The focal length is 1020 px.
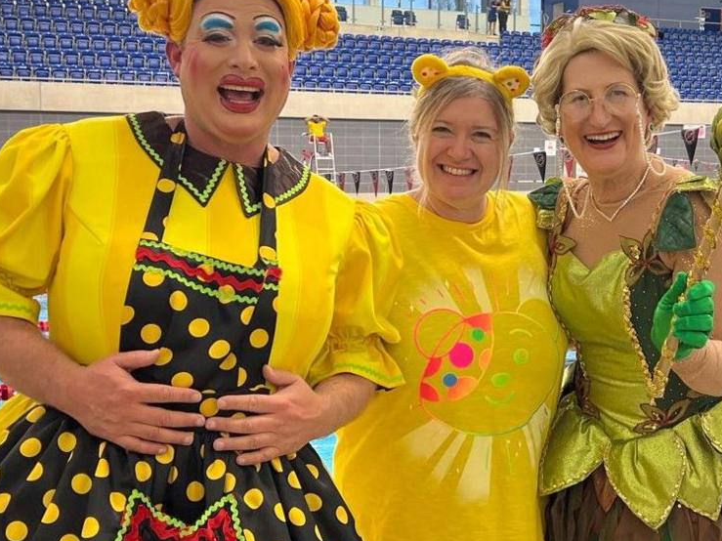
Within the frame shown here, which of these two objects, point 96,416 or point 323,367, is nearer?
point 96,416

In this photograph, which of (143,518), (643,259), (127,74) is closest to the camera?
(143,518)

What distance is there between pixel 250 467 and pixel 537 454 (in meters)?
0.77

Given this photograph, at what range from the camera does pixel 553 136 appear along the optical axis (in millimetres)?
2028

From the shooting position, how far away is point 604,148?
6.10ft

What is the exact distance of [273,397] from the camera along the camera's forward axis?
52.9 inches

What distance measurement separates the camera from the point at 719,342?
5.71 feet

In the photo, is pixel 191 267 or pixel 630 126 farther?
pixel 630 126

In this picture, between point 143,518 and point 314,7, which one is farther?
point 314,7

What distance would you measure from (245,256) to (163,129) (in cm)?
23

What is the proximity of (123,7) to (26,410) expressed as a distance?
73.0 ft

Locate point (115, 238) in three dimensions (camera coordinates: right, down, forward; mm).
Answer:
(-313, -40, 1309)

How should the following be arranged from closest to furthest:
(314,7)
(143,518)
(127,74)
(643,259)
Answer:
(143,518) < (314,7) < (643,259) < (127,74)

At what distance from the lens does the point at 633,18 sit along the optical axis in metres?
1.95

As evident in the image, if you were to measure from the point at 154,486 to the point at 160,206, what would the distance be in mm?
362

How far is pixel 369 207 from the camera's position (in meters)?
1.65

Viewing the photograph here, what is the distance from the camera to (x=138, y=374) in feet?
4.30

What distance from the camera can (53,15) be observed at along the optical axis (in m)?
21.8

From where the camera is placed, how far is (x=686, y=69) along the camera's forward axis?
87.5 feet

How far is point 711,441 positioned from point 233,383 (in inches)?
38.6

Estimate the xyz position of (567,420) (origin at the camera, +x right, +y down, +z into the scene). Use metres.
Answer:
(0.40, 0.29, 1.97)

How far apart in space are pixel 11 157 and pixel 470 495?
3.31ft

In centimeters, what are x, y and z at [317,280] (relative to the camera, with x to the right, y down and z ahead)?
(-6, 1, 141)
